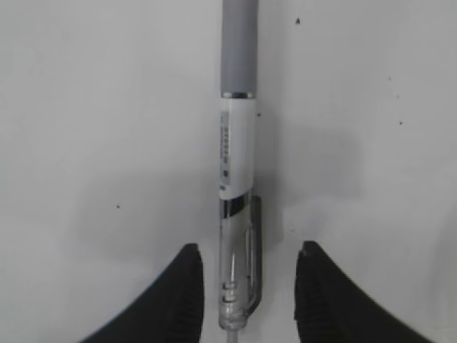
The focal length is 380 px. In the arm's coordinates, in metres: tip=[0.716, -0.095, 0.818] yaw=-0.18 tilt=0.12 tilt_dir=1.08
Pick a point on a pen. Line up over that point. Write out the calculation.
Pen: at (236, 196)
Where the gripper would land: (245, 236)
Gap right in the image ≈ -0.003 m
Gap up in the image ≈ 0.014 m
Image right, in the arm's axes = (cos(yaw), sin(yaw)) = (cos(-0.18), sin(-0.18)) = (0.984, -0.179)
Image up, in the arm's axes = (-sin(yaw), cos(yaw)) = (0.179, 0.984)
Move = gap right × image right + gap up × image up = -0.003 × (0.984, -0.179) + 0.014 × (0.179, 0.984) = (0.000, 0.014) m
Goal = tip + move = (0.716, -0.095) + (0.000, 0.014) = (0.716, -0.081) m
Length of the move = √(0.000² + 0.014²) = 0.014 m
Lined up already (within 0.02 m)? 0.014 < 0.02, so yes
